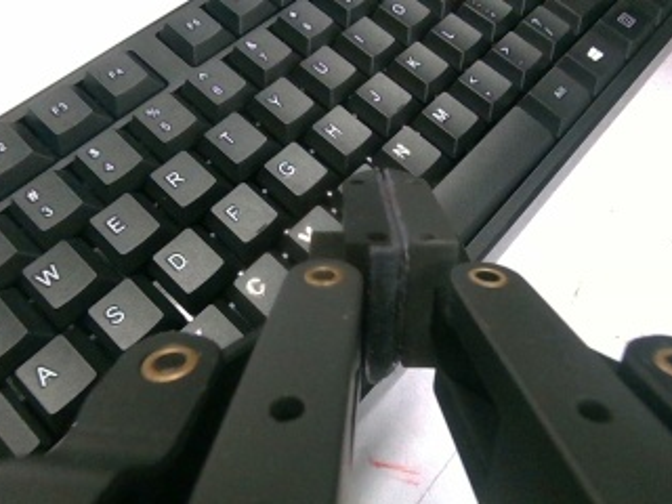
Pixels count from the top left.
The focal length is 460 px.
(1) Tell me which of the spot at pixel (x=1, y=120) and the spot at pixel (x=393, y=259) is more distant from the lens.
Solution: spot at pixel (x=1, y=120)
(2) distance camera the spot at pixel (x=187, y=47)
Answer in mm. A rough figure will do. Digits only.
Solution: 142
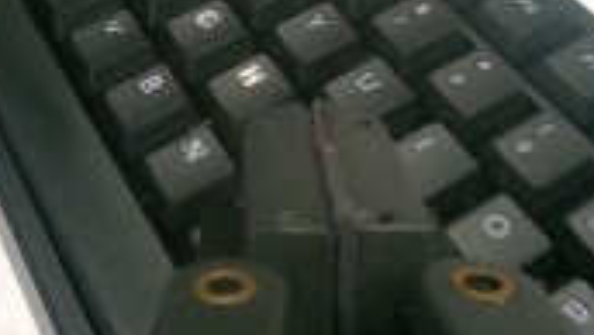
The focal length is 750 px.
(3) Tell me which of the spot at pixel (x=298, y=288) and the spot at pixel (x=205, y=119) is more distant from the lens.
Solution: spot at pixel (x=205, y=119)
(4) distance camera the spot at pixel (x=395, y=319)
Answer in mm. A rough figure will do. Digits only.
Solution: 79
